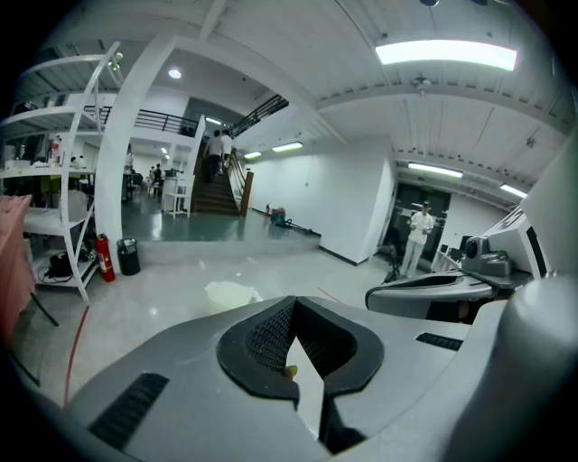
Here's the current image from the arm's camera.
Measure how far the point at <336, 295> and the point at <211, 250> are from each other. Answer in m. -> The point at <336, 295> and the point at <211, 250> sit about 1.69 meters from each other.
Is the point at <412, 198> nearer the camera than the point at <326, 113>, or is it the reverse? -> For the point at <412, 198> versus the point at <326, 113>, closer to the camera is the point at <326, 113>.
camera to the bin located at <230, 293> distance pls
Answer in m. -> In camera coordinates, the bin located at <230, 293> has a depth of 0.72 meters.
